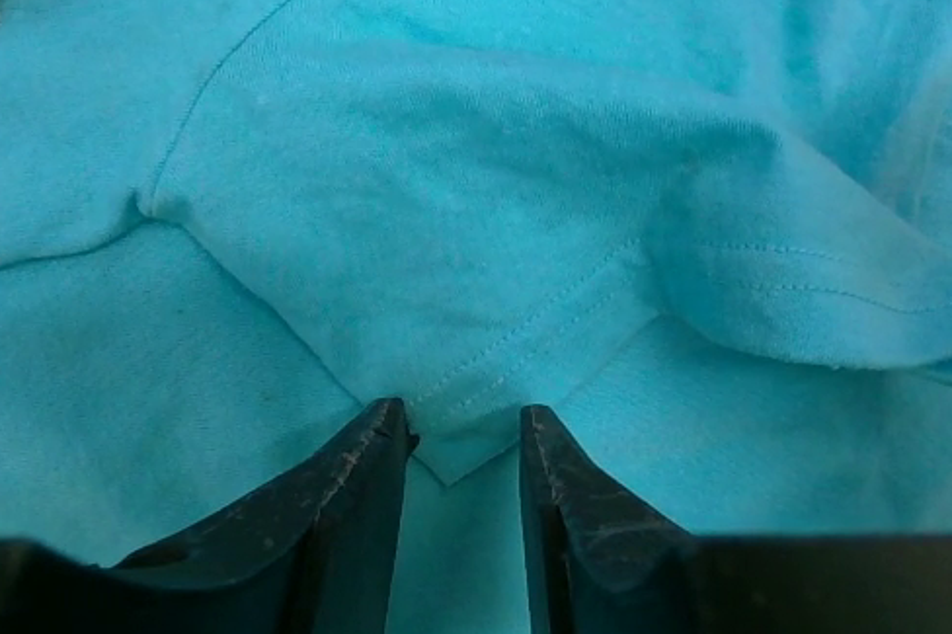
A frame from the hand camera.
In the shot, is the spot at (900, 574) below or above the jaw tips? Below
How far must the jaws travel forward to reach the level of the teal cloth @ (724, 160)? About 2.8cm
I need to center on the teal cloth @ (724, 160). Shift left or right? Right
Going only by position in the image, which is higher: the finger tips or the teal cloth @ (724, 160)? The teal cloth @ (724, 160)
